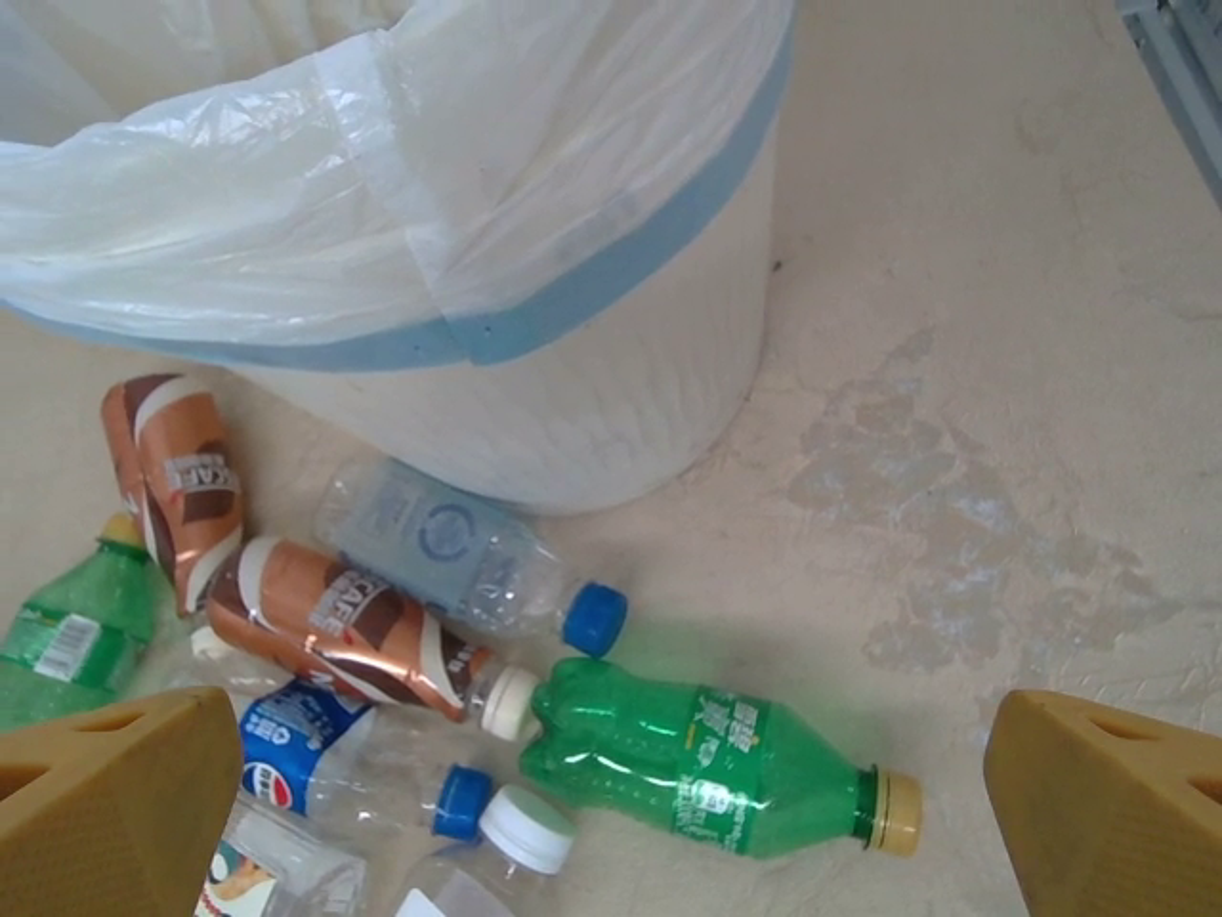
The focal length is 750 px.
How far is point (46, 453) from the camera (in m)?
0.50
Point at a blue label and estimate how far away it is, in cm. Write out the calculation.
Position in the image: (291, 726)
Edge pixels: (247, 713), (321, 756)
Size in the image = √((321 − 247)² + (756 − 713)²) = 86 px
Real size ≈ 3.9 cm
Distance from the camera = focal length × real size ÷ size in the image = 750 × 3.9 ÷ 86 = 34.0 cm
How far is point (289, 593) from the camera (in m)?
0.36
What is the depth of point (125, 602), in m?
0.41
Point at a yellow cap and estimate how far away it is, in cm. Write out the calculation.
Position in the image: (898, 812)
Edge pixels: (892, 852), (904, 775)
Size in the image = √((904 − 892)² + (852 − 775)²) = 78 px
Real size ≈ 2.9 cm
Distance from the camera = focal length × real size ÷ size in the image = 750 × 2.9 ÷ 78 = 27.9 cm
